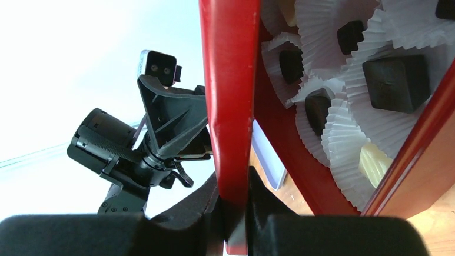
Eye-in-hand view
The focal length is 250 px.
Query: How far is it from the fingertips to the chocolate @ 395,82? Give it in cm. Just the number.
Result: 10.0
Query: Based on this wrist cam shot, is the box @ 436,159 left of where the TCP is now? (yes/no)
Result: No.
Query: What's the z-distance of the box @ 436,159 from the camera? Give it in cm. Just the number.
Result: 10.1
